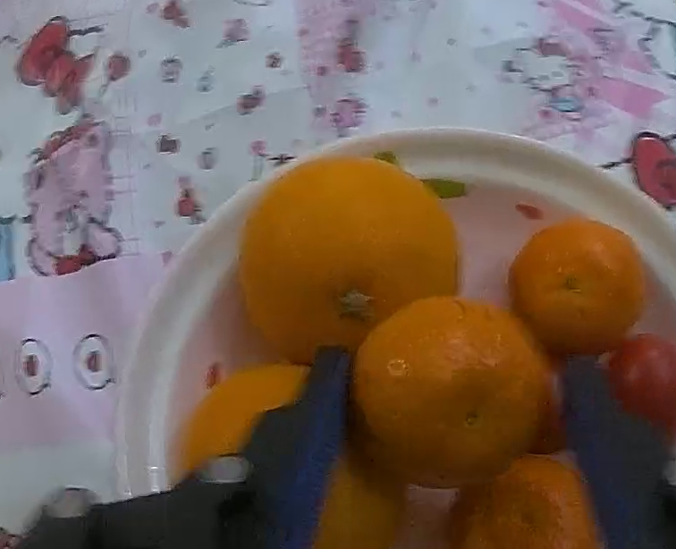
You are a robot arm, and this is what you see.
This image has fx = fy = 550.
What depth would a depth sensor at the camera report for the spot at pixel 409,105 in mm?
197
Judge whether the medium glossy mandarin located at 452,391 lies more than 200 millimetres away from the camera.
no
How far is the spot at pixel 351,381 from the spot at pixel 548,14 in mm?
182
Which is at less depth: the spot at pixel 138,40 or the spot at pixel 666,315?
spot at pixel 666,315
Please report the distance between the lens and the spot at pixel 548,14. (Unit: mm)
203
So which is further, the spot at pixel 351,381 or the spot at pixel 188,67?
spot at pixel 188,67
how far away is the spot at pixel 188,67 from the medium glossy mandarin located at 452,391
(Unit: mm)
162
